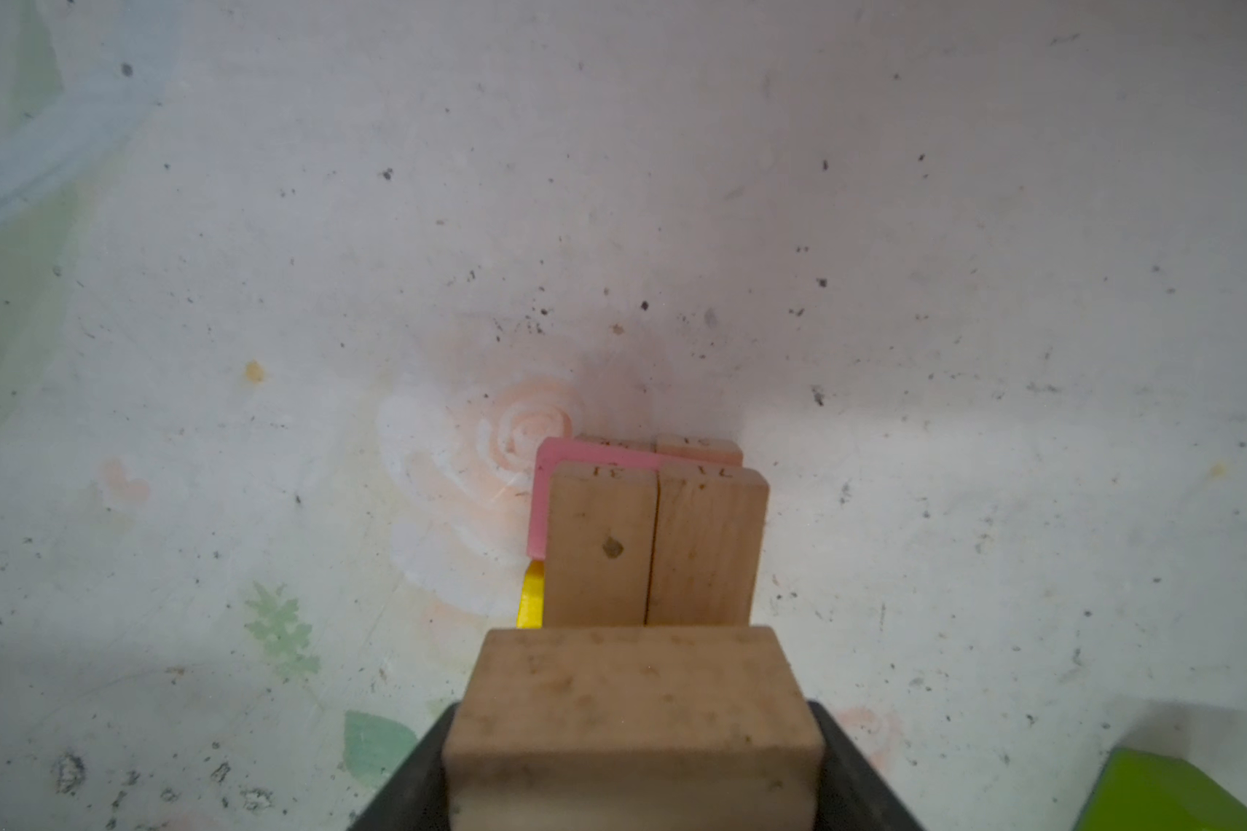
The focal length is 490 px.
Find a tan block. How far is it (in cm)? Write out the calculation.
Position in the image: (709, 529)
Opposite edges: (654, 541), (760, 551)
Size in pixels = sqrt((760 - 654)**2 + (551 - 541)**2) = 106 px
Real size ~ 2.4 cm
Distance = focal length * real size / size in pixels = 490 * 2.4 / 106 = 11.1 cm
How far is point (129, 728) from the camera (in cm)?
17.9
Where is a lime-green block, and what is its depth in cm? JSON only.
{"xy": [1156, 814], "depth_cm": 15.8}
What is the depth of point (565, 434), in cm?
15.2
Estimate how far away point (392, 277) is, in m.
0.143
